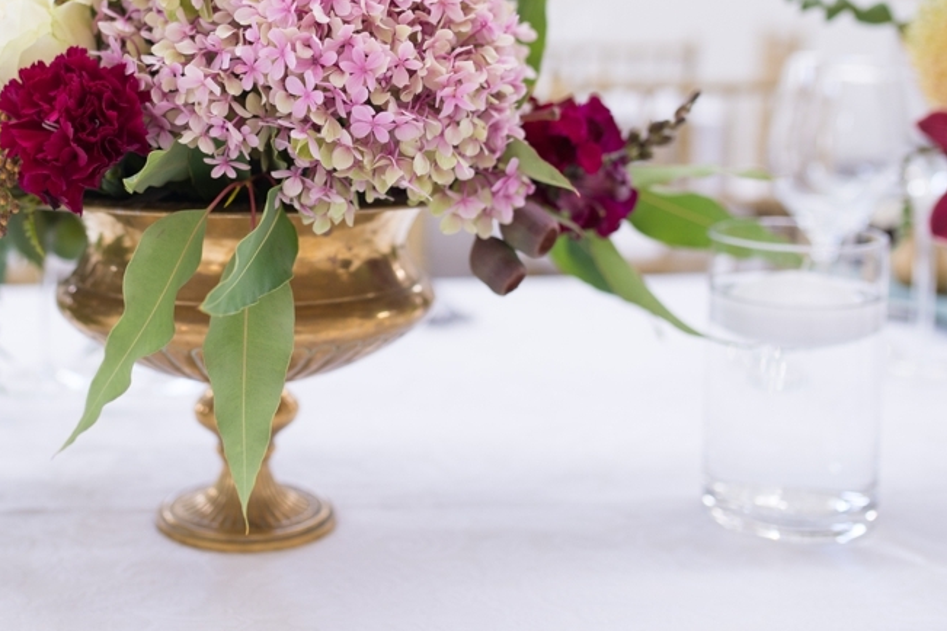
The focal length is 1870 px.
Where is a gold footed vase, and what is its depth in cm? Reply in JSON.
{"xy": [329, 338], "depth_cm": 83.2}
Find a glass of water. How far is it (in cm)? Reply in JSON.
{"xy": [794, 381], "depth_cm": 87.0}
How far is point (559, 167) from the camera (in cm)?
83.3
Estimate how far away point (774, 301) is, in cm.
88.4
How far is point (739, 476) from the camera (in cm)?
88.0
